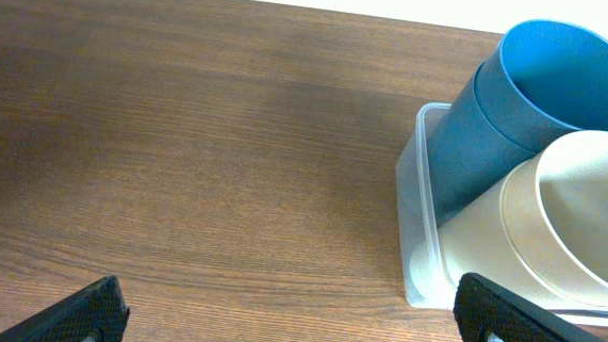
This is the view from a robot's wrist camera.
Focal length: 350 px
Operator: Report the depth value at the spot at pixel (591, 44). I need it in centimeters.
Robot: 24.2 cm or so.
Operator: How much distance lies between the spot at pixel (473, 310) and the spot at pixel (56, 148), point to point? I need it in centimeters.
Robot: Just about 43.3 cm.
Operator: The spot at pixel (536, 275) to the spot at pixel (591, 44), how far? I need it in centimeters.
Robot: Just about 16.9 cm.
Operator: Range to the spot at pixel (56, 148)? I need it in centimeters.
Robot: 37.5 cm or so.
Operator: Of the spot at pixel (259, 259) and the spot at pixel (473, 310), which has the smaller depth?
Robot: That would be the spot at pixel (473, 310).
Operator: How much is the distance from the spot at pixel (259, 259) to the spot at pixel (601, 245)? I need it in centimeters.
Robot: 26.5 cm
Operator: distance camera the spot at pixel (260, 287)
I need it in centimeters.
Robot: It's about 33.5 cm away.
